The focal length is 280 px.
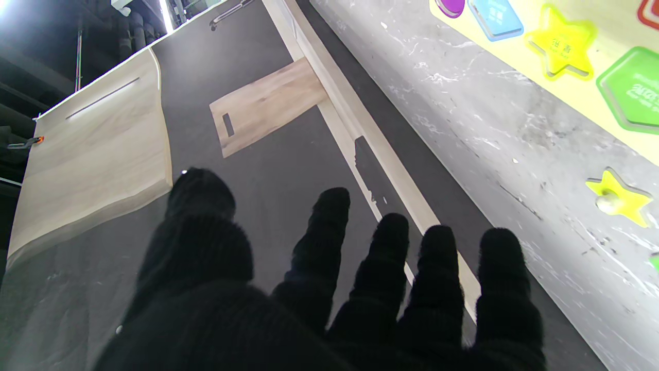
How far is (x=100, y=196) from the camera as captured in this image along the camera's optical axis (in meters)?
0.731

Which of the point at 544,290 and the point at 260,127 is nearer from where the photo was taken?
the point at 544,290

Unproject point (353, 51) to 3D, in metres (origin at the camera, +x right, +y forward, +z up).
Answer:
(0.043, 0.562, 0.261)

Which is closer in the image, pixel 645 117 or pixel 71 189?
pixel 645 117

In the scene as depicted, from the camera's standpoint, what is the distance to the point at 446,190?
0.494 metres

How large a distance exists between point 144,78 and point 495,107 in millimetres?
1030

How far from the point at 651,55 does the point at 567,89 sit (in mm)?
50

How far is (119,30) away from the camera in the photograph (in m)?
2.741

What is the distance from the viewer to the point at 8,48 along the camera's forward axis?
81.61 inches

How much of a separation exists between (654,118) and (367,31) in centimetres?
37.6

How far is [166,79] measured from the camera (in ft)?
2.848

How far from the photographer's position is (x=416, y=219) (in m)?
0.503

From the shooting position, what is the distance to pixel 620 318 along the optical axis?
0.811 feet

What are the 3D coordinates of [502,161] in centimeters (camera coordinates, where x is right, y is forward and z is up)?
(17.6, 28.9, 2.1)

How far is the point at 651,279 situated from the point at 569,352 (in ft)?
0.828

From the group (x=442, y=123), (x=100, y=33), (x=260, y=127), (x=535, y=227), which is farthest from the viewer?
(x=100, y=33)

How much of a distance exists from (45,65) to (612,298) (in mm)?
3495

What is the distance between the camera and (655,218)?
6.61 inches

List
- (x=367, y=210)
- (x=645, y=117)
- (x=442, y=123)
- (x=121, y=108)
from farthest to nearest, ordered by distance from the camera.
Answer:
(x=121, y=108) → (x=367, y=210) → (x=442, y=123) → (x=645, y=117)

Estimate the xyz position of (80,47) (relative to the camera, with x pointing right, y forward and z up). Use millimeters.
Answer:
(-2262, 2482, 1201)

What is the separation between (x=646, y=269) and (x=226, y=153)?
0.705 meters

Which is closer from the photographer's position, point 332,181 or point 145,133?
point 332,181

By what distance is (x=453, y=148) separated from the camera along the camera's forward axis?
381 millimetres
